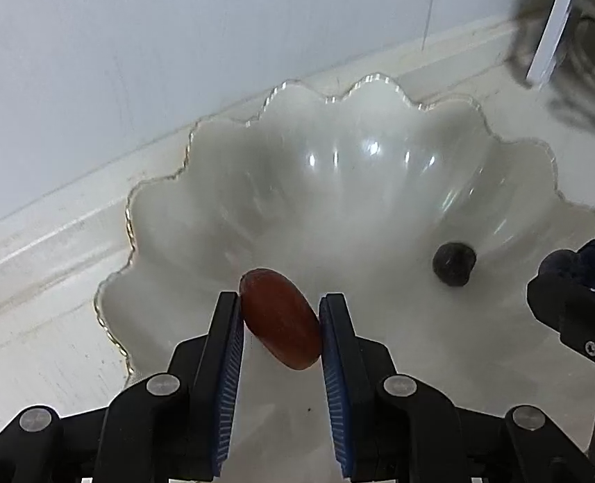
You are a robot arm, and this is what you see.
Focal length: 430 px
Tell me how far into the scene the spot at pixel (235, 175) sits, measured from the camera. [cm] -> 26.7 cm
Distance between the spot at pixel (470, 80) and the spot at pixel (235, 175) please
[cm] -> 27.3 cm
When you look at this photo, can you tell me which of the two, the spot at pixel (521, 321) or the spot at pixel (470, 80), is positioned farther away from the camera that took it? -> The spot at pixel (470, 80)
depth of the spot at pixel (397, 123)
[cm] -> 28.1 cm
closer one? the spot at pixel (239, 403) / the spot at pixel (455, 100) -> The spot at pixel (239, 403)
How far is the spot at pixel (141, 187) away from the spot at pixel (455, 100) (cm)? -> 21.1 cm
